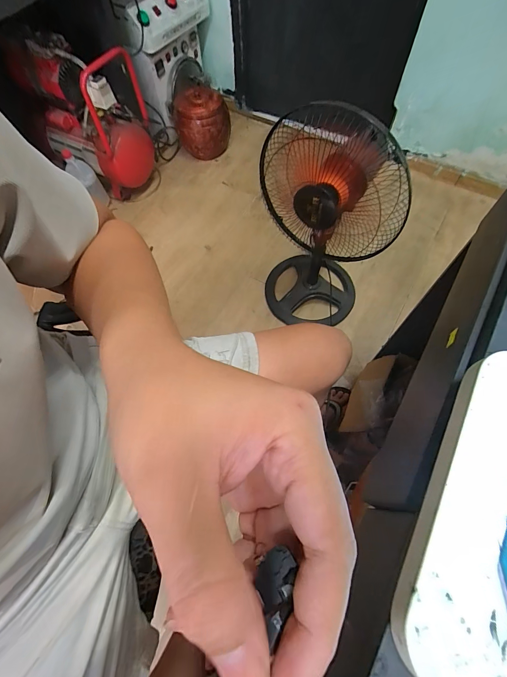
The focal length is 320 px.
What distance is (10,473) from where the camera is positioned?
0.658 feet

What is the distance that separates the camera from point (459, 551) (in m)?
0.17

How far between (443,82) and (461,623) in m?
1.56

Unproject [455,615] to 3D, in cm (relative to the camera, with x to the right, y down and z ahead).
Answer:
(10.2, 13.9, 16.1)

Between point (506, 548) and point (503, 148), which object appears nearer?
point (506, 548)

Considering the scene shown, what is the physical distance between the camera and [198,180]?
1.49 meters

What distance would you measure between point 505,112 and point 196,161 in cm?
125.4

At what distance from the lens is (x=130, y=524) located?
1.302 feet

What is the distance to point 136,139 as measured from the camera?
1281mm

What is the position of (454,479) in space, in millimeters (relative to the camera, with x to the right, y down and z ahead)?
(118, 83, 188)

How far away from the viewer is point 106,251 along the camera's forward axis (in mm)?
284

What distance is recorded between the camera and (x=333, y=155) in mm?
645

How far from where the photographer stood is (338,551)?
108 mm

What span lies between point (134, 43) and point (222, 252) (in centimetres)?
85.6

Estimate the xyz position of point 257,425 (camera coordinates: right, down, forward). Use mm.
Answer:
(1, 33, 121)

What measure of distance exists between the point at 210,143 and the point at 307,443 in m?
1.56

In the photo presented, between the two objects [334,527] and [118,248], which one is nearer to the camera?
[334,527]

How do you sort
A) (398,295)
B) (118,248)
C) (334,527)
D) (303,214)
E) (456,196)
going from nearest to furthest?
(334,527)
(118,248)
(303,214)
(398,295)
(456,196)

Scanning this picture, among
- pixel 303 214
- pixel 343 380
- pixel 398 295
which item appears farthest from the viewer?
pixel 398 295

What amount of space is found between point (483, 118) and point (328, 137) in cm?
99.7

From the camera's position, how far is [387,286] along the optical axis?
46.21 inches

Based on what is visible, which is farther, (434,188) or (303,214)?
(434,188)

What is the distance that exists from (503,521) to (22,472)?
0.29 metres
